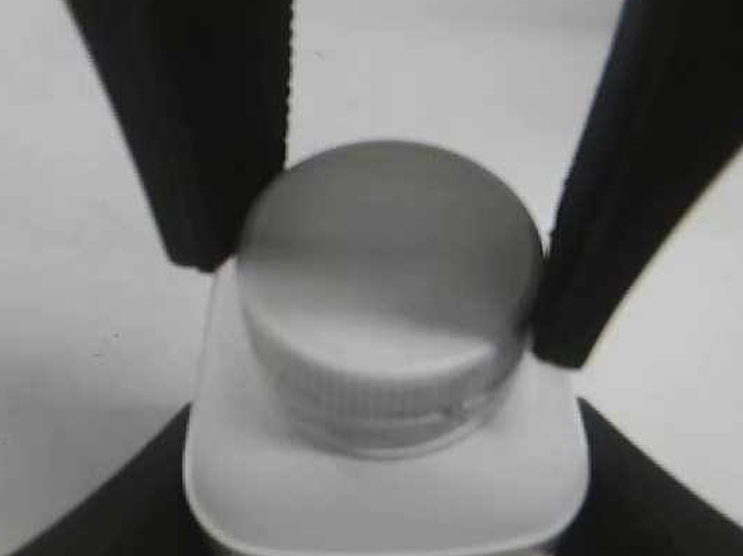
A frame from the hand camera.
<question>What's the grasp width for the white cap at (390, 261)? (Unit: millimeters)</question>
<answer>Width-wise, the white cap at (390, 261) comes in at 34 millimeters.</answer>
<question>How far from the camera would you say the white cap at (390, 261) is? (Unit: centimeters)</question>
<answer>The camera is separated from the white cap at (390, 261) by 8.1 centimeters.</answer>
